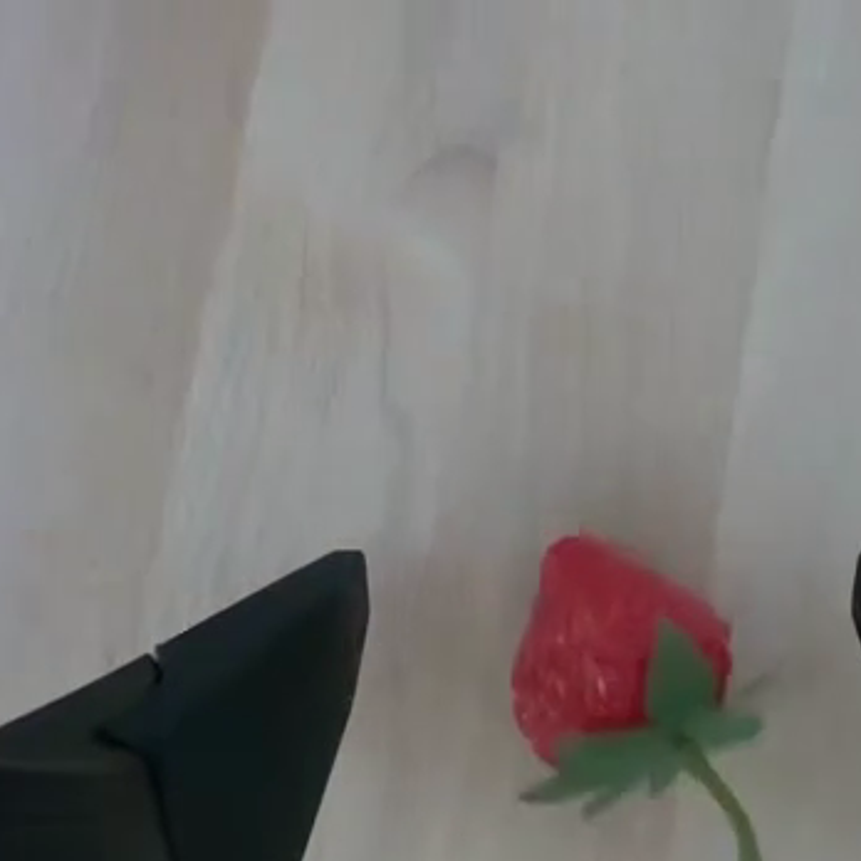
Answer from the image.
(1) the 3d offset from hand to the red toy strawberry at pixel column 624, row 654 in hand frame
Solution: right by 0.2 cm / down by 1.4 cm / forward by 0.5 cm
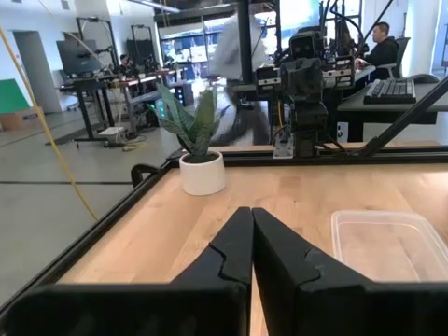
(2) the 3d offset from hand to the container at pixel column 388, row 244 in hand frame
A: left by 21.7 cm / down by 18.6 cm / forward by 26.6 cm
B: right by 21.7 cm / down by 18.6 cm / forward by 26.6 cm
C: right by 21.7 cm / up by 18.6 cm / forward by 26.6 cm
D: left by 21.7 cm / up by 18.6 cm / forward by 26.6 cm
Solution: B
